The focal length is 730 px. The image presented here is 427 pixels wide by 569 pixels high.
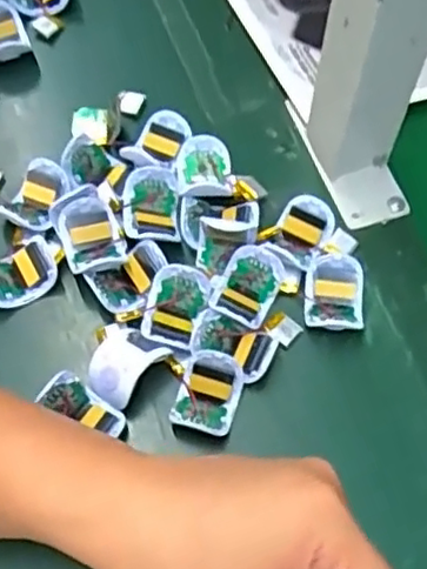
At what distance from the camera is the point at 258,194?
1.374ft

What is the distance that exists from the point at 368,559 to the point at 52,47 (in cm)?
37.6

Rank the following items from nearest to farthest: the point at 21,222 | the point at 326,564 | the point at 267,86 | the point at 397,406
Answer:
the point at 326,564 → the point at 397,406 → the point at 21,222 → the point at 267,86

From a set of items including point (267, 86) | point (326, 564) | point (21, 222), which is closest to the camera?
point (326, 564)

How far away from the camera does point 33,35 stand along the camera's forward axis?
49.5cm

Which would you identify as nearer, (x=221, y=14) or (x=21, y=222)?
(x=21, y=222)

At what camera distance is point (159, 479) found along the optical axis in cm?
27.6

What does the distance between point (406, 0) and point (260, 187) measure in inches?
5.16

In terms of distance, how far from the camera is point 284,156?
44.6 centimetres

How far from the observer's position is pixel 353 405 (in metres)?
0.37

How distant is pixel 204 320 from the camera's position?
1.233 feet

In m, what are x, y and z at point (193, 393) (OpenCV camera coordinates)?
(-0.010, 0.056, 0.369)

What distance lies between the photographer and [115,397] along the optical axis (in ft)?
1.18

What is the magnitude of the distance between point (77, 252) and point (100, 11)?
19.0cm

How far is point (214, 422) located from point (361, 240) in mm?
137

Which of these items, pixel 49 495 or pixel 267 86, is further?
pixel 267 86

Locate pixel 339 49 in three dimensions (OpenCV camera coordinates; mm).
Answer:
(61, -113, 373)

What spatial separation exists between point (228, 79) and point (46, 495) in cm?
29.4

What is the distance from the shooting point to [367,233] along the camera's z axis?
1.372 feet

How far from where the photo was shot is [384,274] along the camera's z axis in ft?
1.34

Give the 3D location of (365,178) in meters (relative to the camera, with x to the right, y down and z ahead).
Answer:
(0.087, -0.060, 0.430)

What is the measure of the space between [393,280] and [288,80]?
0.470 feet

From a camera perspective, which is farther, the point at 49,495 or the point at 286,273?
the point at 286,273
